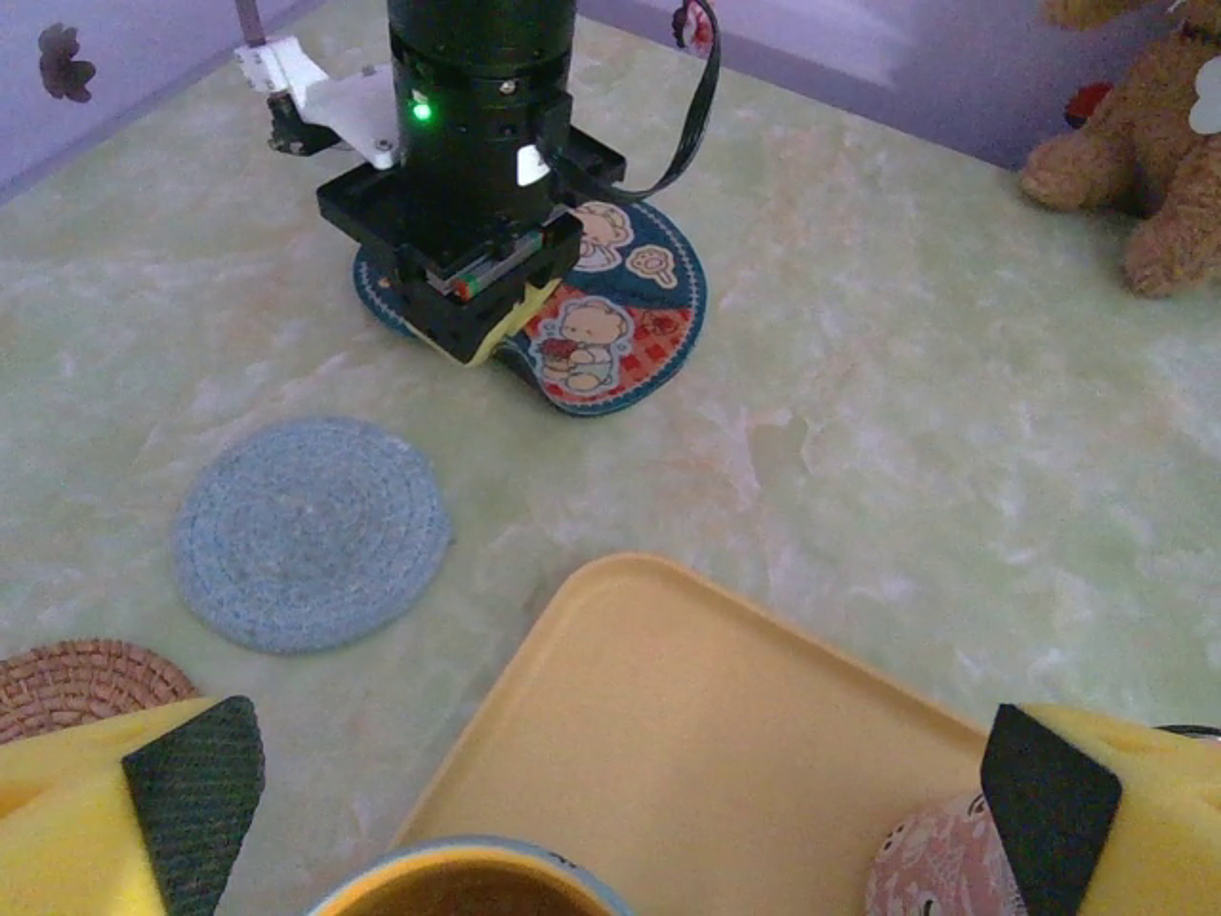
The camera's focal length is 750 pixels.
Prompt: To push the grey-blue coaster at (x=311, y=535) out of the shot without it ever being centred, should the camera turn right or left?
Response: right

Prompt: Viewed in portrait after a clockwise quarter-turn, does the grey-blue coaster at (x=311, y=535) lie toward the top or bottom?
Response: top

